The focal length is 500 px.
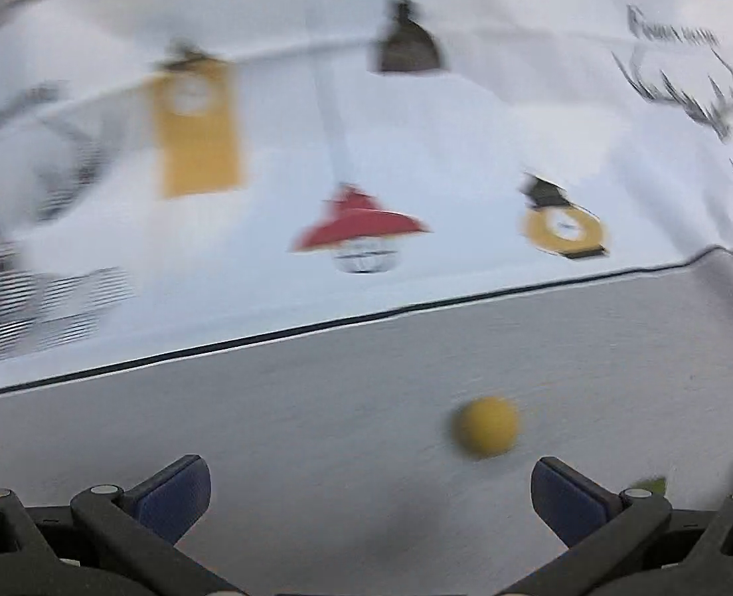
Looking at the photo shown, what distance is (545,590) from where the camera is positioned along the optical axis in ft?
0.195

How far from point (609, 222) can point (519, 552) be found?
0.236 meters

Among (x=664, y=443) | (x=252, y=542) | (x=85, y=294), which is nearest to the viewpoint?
(x=252, y=542)

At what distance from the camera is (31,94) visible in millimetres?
275

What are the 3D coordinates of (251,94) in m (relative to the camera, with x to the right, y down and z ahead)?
(-0.085, -0.152, 0.339)

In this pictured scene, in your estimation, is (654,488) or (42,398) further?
(42,398)

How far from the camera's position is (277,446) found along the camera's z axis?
223 mm

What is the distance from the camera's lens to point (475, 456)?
218mm

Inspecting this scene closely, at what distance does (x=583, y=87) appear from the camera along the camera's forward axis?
0.376 m

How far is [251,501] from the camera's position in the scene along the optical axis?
205 millimetres

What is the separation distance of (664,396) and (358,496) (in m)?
0.174

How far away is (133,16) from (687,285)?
42.1 cm

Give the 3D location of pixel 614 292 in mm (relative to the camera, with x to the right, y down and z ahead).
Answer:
(153, -6, 279)

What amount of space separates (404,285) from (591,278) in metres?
0.118

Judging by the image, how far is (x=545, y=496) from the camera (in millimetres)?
123

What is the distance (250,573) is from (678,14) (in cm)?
59.3

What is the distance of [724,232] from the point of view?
1.003ft

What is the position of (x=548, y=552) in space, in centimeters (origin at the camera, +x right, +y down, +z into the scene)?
(8.1, 11.1, 18.7)

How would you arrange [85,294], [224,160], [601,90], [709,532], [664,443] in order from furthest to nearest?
[601,90] → [224,160] → [85,294] → [664,443] → [709,532]

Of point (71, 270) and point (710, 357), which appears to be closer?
point (710, 357)

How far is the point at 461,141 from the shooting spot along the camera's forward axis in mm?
355

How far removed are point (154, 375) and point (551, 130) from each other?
0.342 meters

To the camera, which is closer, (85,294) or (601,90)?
(85,294)
